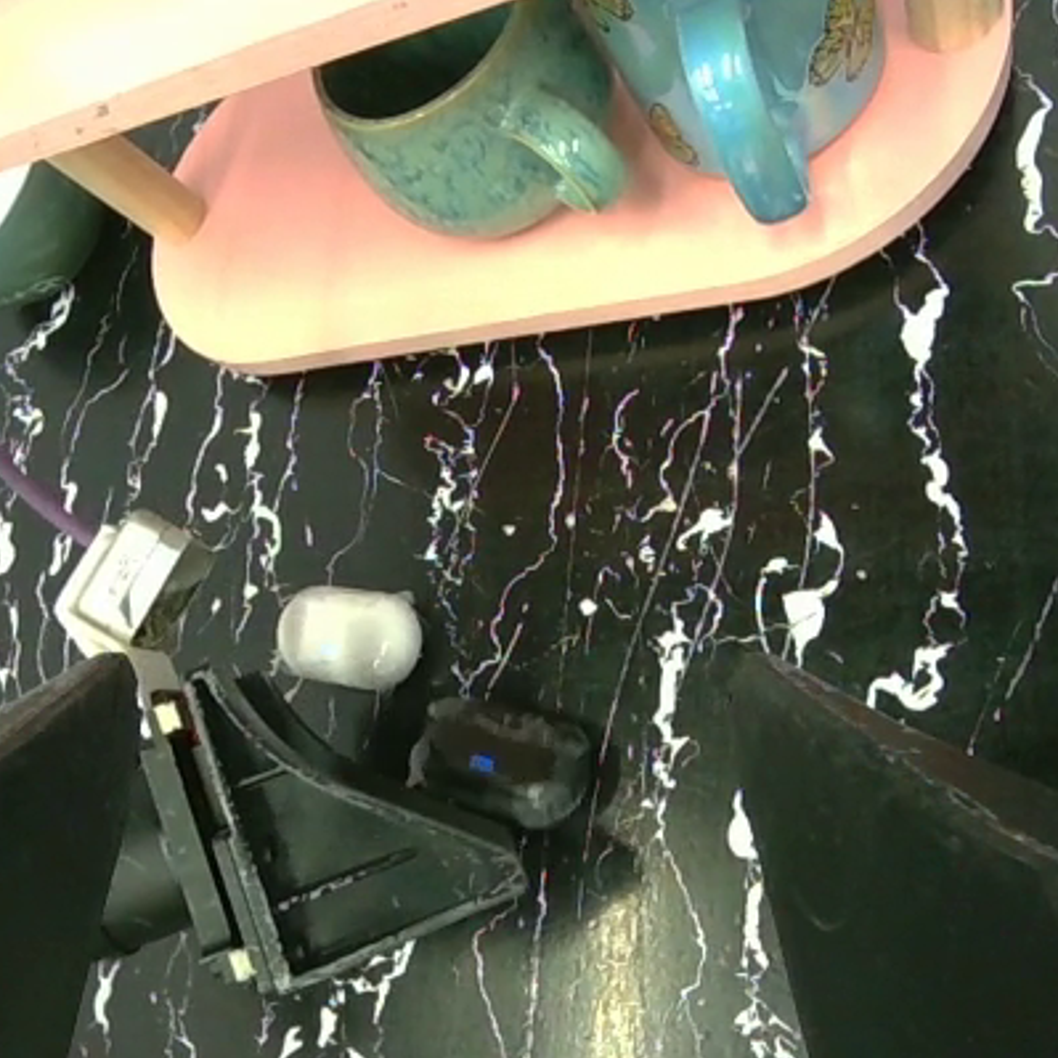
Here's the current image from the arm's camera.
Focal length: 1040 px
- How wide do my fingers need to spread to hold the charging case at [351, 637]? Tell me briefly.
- 3.9 cm or so.
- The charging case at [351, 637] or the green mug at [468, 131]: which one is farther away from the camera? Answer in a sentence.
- The farther one is the charging case.
